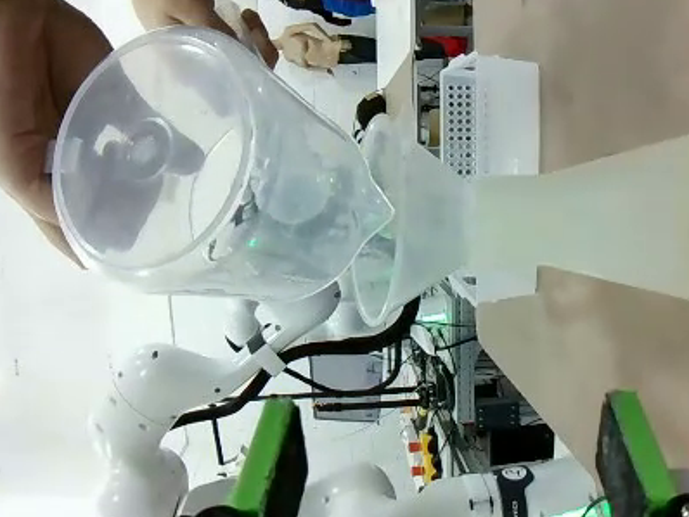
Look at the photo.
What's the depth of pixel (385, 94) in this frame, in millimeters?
I'd estimate 2433 mm.
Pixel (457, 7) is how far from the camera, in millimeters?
Close to 4083 mm.
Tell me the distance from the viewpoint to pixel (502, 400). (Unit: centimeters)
199.6 cm, roughly.
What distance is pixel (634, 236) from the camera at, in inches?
It's roughly 11.1 in from the lens.
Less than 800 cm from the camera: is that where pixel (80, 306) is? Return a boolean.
true
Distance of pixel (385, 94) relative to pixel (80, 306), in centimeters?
My estimate is 298.8 cm.
